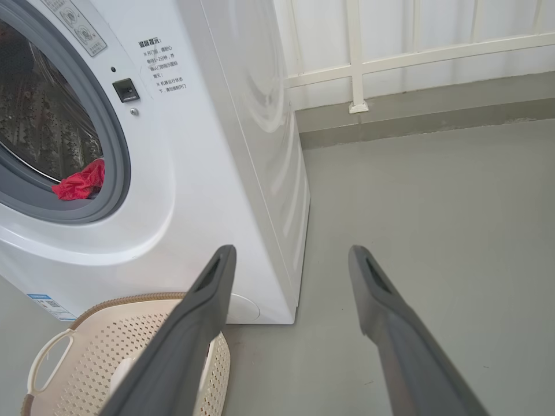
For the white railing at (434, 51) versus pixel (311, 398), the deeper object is the white railing at (434, 51).
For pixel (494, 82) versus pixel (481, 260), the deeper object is pixel (494, 82).
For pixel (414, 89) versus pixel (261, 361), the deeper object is pixel (414, 89).
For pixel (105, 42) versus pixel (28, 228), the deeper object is pixel (28, 228).
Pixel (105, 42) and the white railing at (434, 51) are 98 cm apart.
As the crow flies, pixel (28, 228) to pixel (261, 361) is 45 cm.
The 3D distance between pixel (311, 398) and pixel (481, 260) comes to 39 cm.
